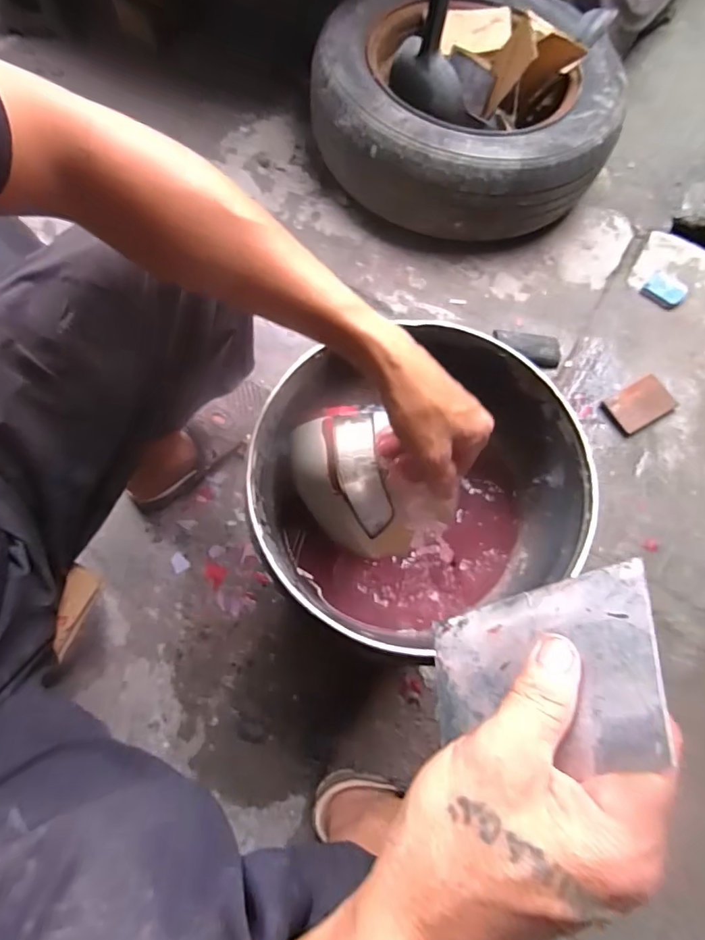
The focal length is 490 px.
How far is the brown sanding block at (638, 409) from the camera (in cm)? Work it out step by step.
Edge pixels: (611, 422), (666, 389)
Real size ≈ 11.2 cm
Size in the image = sqrt((666 - 611)^2 + (422 - 389)^2) = 64 px
Depth = focal length * real size / size in the image = 490 * 11.2 / 64 = 85.8 cm
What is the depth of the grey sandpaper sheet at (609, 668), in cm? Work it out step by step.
Edge pixels: (435, 671), (662, 671)
Real size ≈ 10.9 cm
Size in the image = 662 - 435 = 227 px
Depth = focal length * real size / size in the image = 490 * 10.9 / 227 = 23.5 cm
